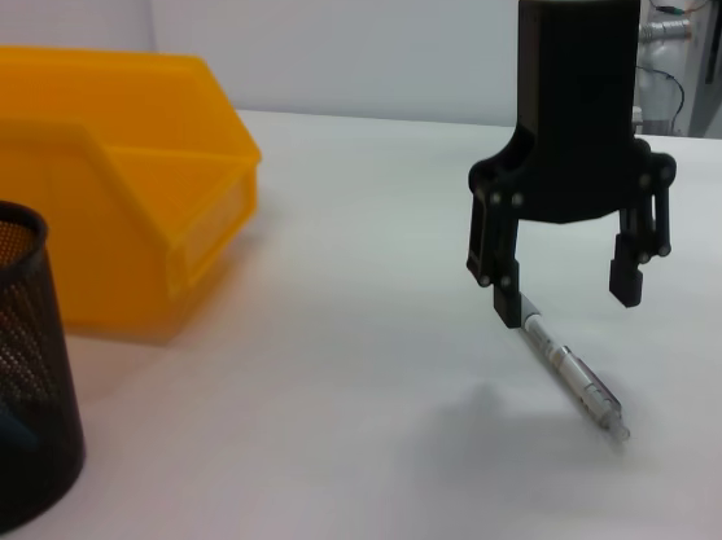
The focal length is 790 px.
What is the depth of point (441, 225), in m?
0.549
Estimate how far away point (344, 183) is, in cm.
62.1
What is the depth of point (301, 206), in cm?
57.7
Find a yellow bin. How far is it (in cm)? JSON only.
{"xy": [117, 178], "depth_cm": 37.4}
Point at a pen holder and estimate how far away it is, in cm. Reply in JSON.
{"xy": [33, 372], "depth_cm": 29.0}
